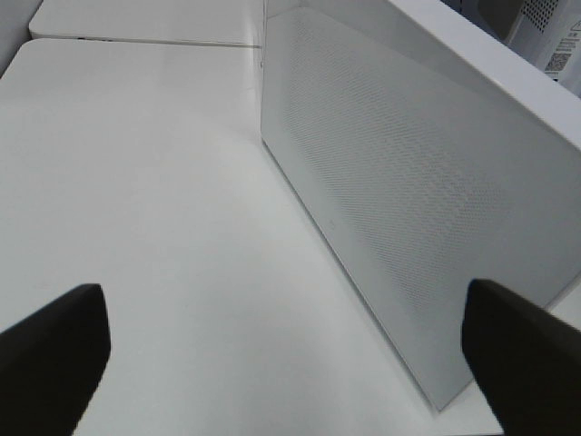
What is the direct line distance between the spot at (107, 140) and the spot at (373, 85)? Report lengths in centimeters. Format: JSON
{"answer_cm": 34.7}

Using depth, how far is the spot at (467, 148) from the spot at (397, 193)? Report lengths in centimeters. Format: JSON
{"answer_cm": 7.7}

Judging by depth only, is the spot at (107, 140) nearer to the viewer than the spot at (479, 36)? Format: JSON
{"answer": false}

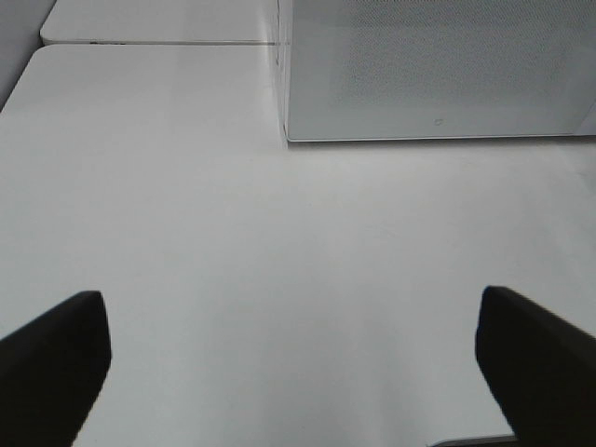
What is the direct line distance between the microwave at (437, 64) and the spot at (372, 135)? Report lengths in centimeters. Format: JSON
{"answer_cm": 10.2}

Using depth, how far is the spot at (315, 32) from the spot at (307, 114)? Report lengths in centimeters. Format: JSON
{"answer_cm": 9.2}

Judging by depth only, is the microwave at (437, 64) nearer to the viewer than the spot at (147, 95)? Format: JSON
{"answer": true}

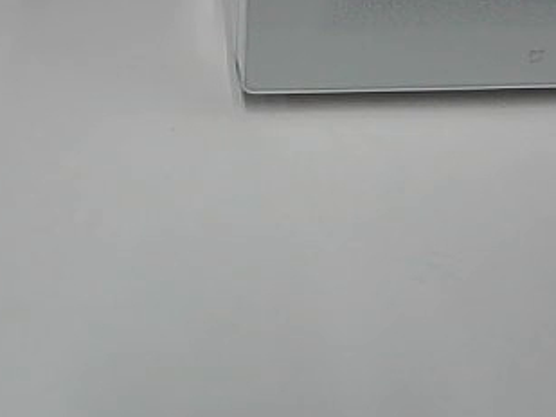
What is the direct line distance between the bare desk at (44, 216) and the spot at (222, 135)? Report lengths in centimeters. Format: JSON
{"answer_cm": 11.3}

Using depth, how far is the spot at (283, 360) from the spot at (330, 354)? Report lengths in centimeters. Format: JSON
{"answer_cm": 2.2}

